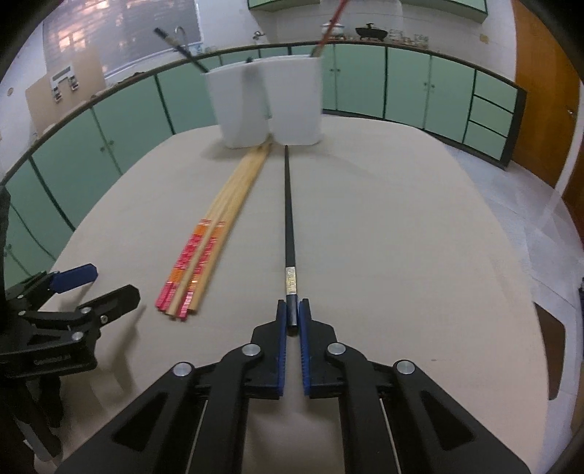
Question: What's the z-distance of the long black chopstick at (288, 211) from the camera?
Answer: 18.5 cm

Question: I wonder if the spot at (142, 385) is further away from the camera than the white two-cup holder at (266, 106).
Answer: no

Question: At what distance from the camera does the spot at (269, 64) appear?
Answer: 18.7 cm

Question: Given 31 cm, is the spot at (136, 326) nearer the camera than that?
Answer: yes

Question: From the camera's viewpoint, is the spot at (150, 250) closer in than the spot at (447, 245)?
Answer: no

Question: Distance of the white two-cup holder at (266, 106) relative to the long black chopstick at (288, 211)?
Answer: 16.5 cm

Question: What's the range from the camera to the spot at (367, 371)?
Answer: 6.3 cm

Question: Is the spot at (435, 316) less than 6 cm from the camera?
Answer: no

